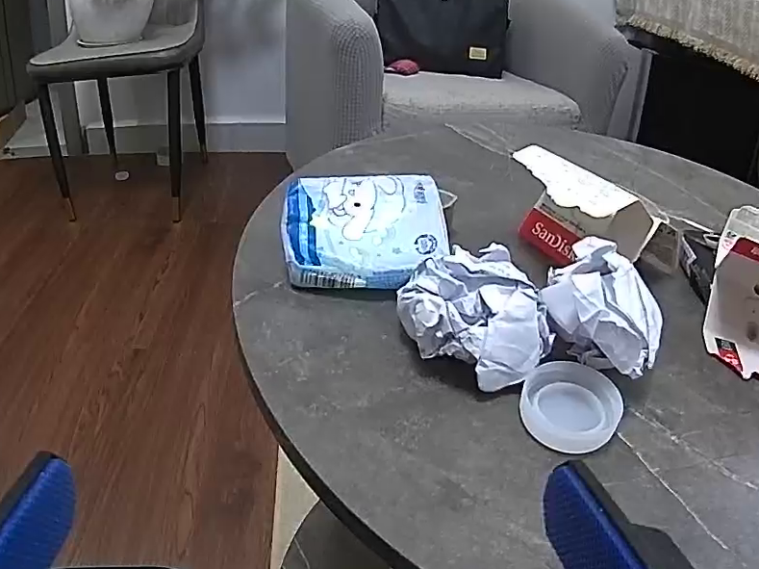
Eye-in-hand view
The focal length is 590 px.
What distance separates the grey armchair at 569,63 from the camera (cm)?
117.1

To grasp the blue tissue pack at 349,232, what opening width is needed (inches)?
3.1

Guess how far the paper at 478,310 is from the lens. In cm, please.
21.1

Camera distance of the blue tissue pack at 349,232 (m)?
0.279

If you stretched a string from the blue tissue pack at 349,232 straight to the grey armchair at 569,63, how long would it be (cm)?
117.1

